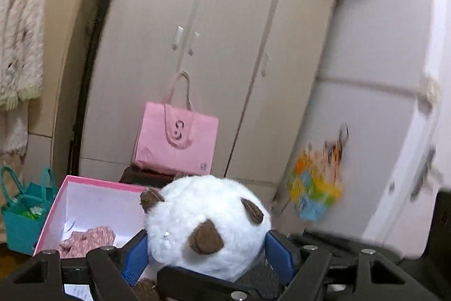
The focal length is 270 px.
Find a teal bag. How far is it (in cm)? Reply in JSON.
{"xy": [20, 218], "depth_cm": 80.3}
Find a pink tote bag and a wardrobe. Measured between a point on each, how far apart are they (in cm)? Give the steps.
Pink tote bag: at (175, 141), depth ≈ 106.6 cm
Wardrobe: at (242, 21), depth ≈ 104.7 cm
Offset across the image ≈ 61.5 cm
Depth offset = 106.6 - 104.7 = 1.9 cm
Distance = sqrt(offset across the image^2 + depth offset^2) = sqrt(61.5^2 + 1.9^2) = 61.5 cm
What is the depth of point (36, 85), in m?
0.89
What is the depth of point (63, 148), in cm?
124.0
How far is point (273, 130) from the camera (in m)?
1.31
